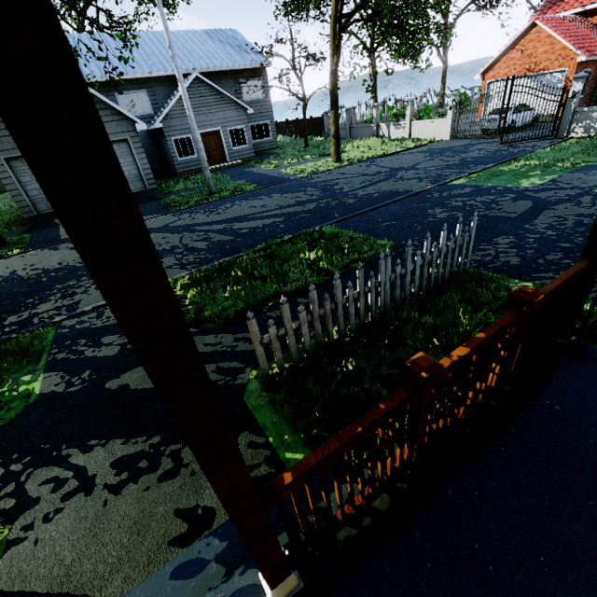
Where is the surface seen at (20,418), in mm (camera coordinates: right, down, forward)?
(-3548, 1533, 3816)

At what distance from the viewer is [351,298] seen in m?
3.84

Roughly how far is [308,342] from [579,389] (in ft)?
8.46

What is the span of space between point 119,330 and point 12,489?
2696 millimetres

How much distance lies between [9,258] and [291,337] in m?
12.4

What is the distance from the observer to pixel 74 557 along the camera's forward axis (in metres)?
2.39

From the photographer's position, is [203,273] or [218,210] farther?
[218,210]

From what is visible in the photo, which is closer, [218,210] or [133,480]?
[133,480]

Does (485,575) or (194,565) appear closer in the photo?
(485,575)

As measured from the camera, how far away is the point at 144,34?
2261cm

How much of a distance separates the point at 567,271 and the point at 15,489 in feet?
18.0

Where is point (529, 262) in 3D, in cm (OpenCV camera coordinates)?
(401, -62, 519)

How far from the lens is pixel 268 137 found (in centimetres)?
2617

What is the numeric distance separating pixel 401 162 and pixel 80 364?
15811 millimetres

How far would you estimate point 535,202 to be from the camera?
7.66m

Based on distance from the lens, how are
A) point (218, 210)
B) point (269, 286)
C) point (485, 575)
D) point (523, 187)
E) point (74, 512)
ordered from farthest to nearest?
point (218, 210), point (523, 187), point (269, 286), point (74, 512), point (485, 575)

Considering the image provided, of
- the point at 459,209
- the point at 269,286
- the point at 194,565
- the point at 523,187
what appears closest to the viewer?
the point at 194,565

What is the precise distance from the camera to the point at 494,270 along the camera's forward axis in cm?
516

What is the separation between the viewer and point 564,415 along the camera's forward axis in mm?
2375

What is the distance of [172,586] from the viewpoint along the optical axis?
1.98 metres

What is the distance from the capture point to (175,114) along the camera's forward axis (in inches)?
766

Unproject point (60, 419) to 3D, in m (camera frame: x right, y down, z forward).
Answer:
(-2.96, 1.50, 3.71)

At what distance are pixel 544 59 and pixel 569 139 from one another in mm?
10267
